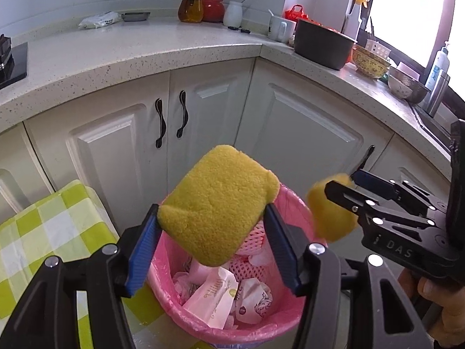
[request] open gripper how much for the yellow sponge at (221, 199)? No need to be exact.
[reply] Looks like 5 cm.
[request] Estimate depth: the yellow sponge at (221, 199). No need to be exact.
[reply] It's roughly 12 cm from the lens.
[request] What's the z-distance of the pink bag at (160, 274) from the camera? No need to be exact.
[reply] Roughly 20 cm.
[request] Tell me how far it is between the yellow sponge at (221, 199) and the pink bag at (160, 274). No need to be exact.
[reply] 15 cm or so.
